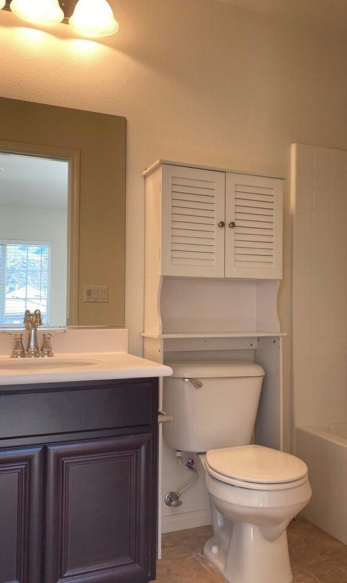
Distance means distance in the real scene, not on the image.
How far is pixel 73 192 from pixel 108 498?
1.20m

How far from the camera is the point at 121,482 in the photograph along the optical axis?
156 centimetres

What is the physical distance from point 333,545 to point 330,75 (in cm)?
235

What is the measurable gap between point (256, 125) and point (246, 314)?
964 mm

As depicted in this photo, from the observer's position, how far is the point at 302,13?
2461mm

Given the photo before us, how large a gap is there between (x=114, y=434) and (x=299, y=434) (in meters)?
1.20

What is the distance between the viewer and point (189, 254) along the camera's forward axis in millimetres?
2046

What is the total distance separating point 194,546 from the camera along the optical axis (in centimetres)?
204

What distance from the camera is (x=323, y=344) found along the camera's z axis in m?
2.50

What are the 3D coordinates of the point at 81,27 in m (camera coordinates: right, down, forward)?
(-0.39, -1.10, 2.00)

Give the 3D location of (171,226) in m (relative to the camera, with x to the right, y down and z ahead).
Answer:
(-0.01, -0.27, 2.01)

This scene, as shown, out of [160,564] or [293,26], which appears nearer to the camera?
[160,564]

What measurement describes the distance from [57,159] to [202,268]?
30.0 inches

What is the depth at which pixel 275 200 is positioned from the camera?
7.30 ft

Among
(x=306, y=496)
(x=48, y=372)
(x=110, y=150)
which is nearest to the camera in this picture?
(x=48, y=372)

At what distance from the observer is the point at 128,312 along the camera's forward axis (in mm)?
2127

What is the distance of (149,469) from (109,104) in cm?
153

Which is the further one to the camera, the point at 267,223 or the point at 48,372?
the point at 267,223

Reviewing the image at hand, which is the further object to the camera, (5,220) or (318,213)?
(318,213)

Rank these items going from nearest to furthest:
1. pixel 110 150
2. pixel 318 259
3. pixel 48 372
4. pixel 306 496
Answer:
pixel 48 372 → pixel 306 496 → pixel 110 150 → pixel 318 259

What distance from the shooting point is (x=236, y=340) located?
236 cm

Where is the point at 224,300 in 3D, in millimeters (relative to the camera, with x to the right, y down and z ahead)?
(248, 44, 2337)

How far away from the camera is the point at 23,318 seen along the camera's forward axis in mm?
1916
